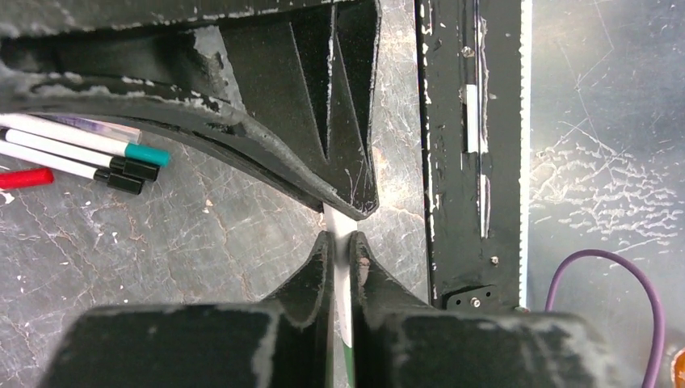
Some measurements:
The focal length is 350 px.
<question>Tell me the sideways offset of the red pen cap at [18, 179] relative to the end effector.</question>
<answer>24.1 cm left, more or less.</answer>
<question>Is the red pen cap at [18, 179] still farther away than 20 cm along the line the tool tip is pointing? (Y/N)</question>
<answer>N</answer>
